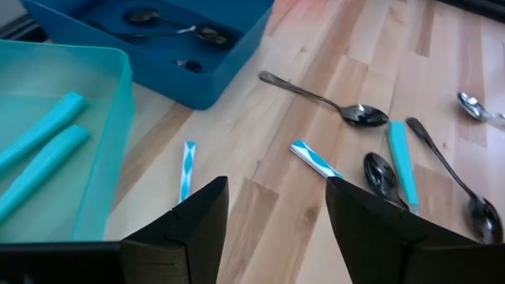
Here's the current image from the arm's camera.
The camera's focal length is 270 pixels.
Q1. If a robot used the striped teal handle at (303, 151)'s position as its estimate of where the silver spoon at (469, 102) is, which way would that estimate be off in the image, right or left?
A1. left

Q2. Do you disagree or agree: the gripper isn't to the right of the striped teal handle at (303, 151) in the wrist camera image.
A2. agree

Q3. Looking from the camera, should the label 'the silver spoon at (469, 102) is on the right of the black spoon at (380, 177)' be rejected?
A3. no

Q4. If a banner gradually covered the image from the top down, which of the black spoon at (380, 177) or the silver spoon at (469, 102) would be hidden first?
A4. the silver spoon

